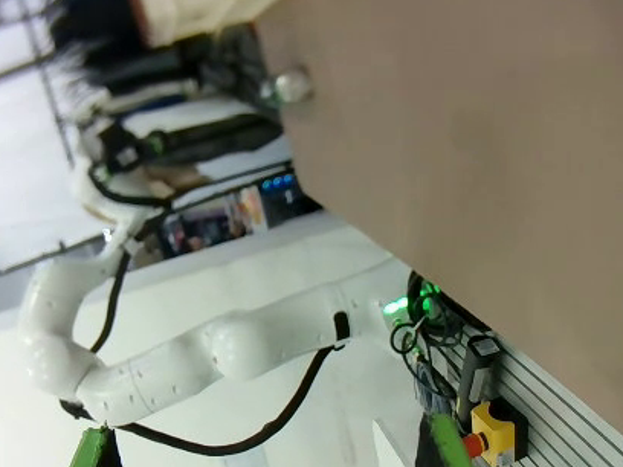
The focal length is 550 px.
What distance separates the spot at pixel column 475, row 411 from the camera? 76.6 centimeters
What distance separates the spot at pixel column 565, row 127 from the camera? 29.6 centimeters
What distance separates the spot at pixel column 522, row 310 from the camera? 40.3 centimeters
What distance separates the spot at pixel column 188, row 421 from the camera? 163.0 centimeters
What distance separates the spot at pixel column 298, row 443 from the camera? 170.0 centimeters
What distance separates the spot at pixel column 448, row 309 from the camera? 81.8 centimeters
